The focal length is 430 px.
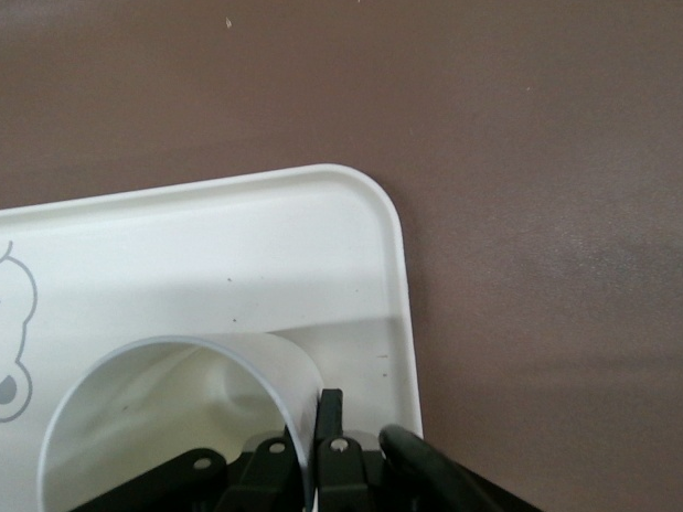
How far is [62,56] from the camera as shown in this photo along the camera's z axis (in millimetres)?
225

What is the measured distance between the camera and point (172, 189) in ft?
0.67

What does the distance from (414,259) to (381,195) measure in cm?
3.2

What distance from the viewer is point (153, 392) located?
16.5 cm

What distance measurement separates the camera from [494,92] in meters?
0.19

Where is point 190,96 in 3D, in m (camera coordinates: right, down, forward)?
(-0.075, -0.079, 0.212)

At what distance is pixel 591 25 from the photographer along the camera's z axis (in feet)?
0.61

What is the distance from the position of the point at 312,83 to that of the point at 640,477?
0.22m

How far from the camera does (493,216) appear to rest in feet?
0.61

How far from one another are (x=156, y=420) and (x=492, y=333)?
0.14 meters

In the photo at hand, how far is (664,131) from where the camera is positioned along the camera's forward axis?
0.586 ft

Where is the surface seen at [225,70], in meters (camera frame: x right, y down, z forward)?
(-0.057, -0.092, 0.210)

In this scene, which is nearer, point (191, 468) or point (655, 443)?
point (191, 468)

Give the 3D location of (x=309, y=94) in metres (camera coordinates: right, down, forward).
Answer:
(-0.015, -0.077, 0.203)

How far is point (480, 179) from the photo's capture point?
0.19 m

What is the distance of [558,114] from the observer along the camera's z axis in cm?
18.5

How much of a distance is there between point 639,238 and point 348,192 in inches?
4.93

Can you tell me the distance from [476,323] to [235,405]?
0.377 feet

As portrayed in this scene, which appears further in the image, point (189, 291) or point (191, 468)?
point (189, 291)

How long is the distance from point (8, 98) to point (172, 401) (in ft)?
0.62
